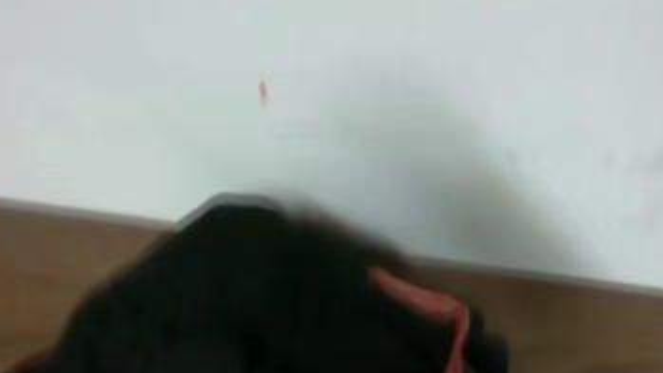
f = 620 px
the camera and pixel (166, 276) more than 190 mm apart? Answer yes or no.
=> Yes
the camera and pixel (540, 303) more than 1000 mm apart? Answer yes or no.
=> No
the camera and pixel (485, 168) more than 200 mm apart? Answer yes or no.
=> Yes
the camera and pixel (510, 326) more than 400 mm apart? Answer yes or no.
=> Yes
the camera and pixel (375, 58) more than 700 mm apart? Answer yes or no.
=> No
